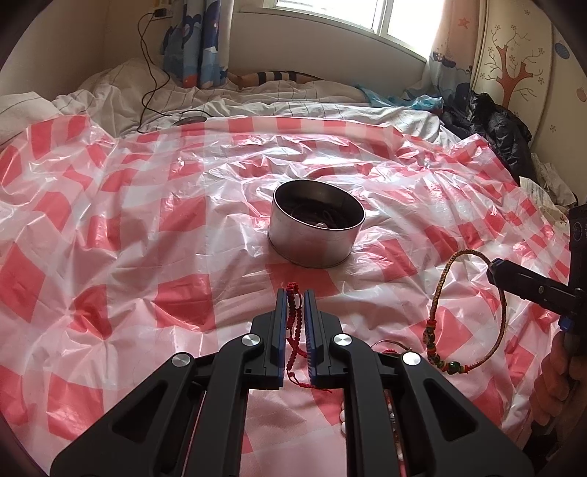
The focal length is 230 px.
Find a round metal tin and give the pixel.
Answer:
(316, 222)

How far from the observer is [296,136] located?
45.0 cm

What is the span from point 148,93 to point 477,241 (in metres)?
0.951

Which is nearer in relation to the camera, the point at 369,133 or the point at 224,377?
the point at 224,377

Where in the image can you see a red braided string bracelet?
[295, 330]

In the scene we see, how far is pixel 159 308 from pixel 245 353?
144 millimetres

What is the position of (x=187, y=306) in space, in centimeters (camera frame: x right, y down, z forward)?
(-9.2, 5.9, 17.9)

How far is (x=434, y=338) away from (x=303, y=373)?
12.5 cm

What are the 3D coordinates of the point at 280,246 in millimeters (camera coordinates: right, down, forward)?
(-11, 7, 227)

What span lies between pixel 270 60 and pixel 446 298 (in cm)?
108.5

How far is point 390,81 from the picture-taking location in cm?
97.2

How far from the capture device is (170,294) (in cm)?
18.2

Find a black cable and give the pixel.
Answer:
(151, 73)

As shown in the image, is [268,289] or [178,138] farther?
[178,138]

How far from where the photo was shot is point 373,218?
290 millimetres

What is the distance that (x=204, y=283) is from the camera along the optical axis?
19.3 centimetres

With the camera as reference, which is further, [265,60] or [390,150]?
[265,60]

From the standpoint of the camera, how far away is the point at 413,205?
0.315 m

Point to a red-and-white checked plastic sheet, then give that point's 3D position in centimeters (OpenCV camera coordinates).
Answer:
(147, 220), at (-15.8, -2.1, 21.1)

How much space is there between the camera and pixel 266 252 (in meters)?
0.227

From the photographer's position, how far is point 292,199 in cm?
26.4
